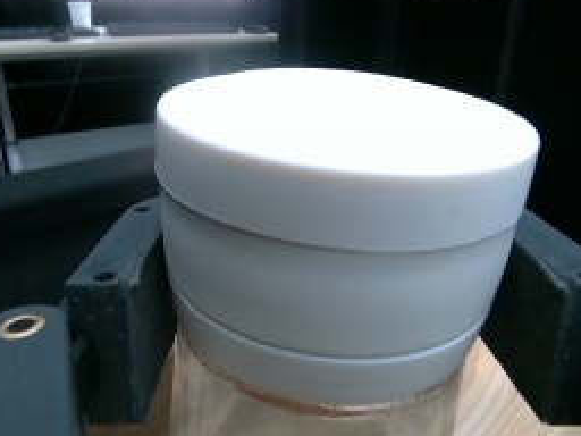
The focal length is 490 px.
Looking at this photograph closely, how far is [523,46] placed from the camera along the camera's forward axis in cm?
115.1

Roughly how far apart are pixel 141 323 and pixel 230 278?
19 millimetres

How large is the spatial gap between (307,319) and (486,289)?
0.091ft

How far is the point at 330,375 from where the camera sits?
2.68 inches

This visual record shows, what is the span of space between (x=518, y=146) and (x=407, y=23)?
1.465 metres

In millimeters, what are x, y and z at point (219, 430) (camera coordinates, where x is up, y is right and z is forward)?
(-33, -11, 77)

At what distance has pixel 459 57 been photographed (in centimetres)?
131.5

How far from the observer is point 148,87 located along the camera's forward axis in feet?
6.002

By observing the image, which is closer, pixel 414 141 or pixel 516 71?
pixel 414 141

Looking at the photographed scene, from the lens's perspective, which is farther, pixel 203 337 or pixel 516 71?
pixel 516 71

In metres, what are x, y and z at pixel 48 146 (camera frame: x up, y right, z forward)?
(0.240, -0.811, 1.613)

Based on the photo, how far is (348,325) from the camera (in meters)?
0.064

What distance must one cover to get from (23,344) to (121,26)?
172.8 cm

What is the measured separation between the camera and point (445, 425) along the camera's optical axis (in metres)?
0.080

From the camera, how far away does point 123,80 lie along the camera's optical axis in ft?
5.822

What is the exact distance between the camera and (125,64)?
1754 millimetres

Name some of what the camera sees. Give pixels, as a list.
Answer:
- round white-lidded clear jar (346, 237)
